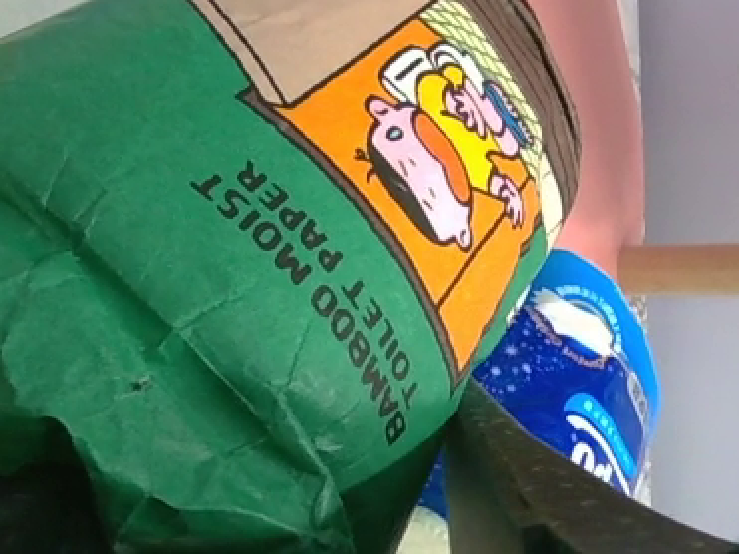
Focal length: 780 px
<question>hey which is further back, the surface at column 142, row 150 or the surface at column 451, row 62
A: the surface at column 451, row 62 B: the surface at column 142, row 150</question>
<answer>A</answer>
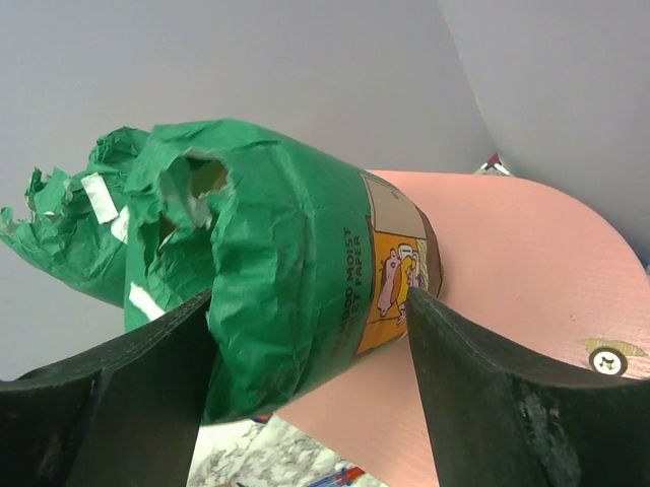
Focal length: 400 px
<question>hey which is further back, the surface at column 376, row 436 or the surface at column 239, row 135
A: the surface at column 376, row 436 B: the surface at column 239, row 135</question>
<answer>A</answer>
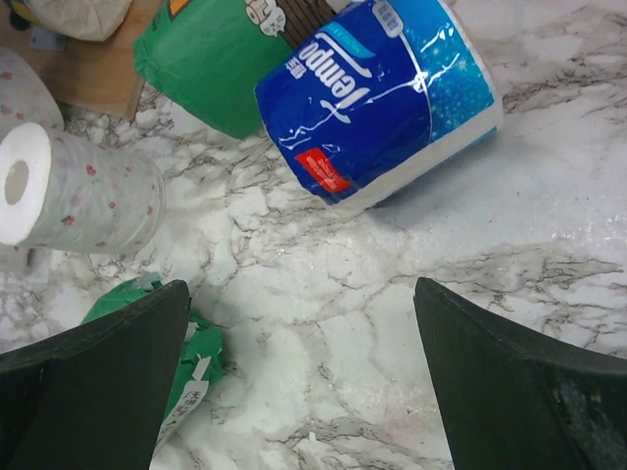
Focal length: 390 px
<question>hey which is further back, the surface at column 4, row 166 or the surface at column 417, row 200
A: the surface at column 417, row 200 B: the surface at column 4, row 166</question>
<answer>B</answer>
